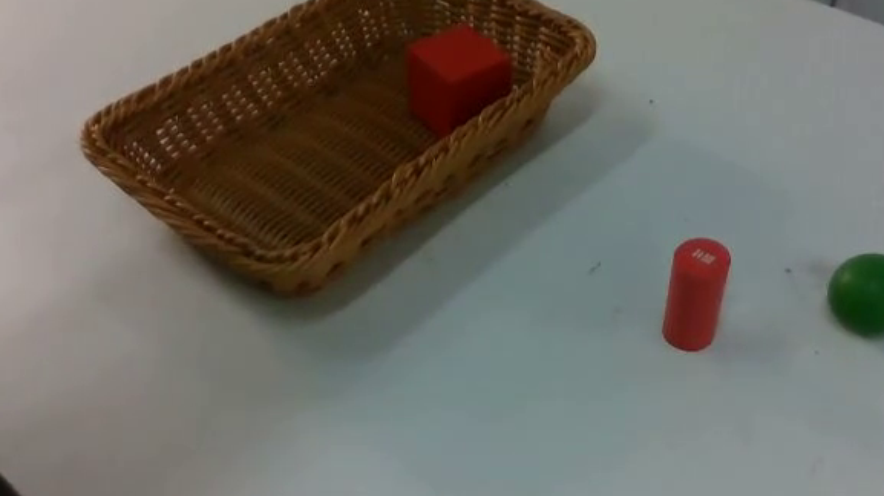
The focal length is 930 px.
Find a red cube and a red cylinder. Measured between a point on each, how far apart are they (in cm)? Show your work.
Red cube: pixel (458, 75), depth ≈ 58.0 cm
Red cylinder: pixel (696, 294), depth ≈ 48.1 cm
Gap across the image ≈ 19.0 cm
Depth gap = 58.0 - 48.1 = 9.9 cm
Distance = √(gap across the image² + depth gap²) = √(19.0² + 9.9²) = 21.4 cm
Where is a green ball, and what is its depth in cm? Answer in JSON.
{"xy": [872, 294], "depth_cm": 49.5}
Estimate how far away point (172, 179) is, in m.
0.60
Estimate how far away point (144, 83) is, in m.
0.70
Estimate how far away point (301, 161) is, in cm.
61.6
